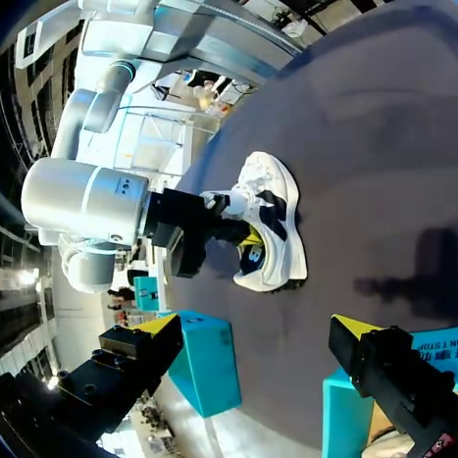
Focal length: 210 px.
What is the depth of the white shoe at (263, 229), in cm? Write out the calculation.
Actual size ≈ 22.2 cm
Edge pixels: (241, 168), (284, 283)
Size in the image = √((284 − 241)² + (283 − 168)²) = 123 px
Depth = focal length × actual size ÷ size in the image = 210 × 22.2 ÷ 123 = 37.9 cm
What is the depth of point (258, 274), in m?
0.328
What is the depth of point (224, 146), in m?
0.629
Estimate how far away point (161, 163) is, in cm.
393.6
